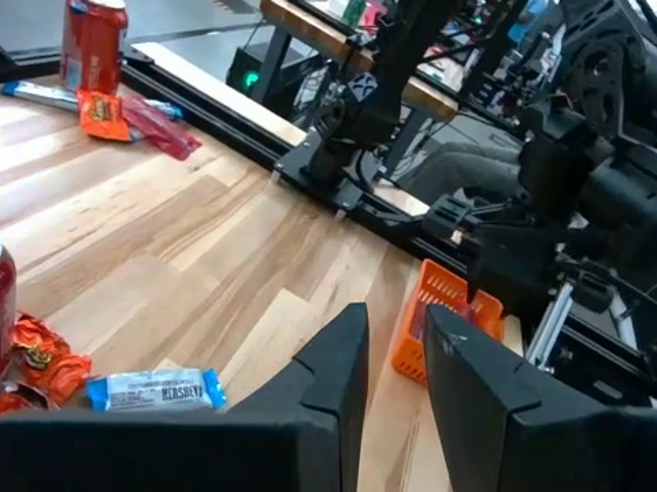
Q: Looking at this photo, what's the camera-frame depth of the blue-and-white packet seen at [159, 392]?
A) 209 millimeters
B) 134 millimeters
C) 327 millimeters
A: C
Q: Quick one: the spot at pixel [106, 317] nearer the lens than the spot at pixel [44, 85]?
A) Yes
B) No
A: A
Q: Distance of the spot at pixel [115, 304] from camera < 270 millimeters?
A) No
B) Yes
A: A
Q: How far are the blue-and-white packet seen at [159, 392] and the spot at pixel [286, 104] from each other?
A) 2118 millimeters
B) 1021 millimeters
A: A
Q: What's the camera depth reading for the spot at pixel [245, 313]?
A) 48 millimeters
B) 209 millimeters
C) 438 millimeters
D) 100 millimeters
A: C
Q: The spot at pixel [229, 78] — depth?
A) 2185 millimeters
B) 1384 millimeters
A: A
